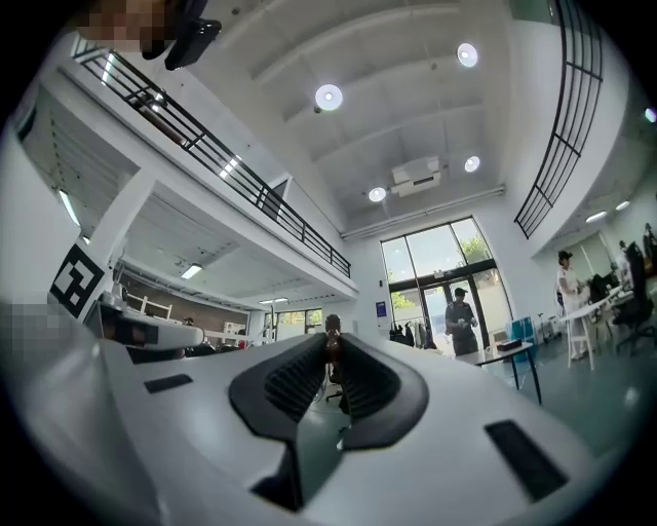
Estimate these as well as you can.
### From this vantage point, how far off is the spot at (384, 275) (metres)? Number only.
4.93

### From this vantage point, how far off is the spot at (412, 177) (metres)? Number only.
3.72

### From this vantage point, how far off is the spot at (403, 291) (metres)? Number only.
4.58

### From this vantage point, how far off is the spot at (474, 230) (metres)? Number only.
4.08

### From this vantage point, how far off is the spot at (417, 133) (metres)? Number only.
3.35

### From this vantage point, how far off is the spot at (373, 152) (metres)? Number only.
4.03

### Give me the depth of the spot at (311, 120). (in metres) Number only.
3.29

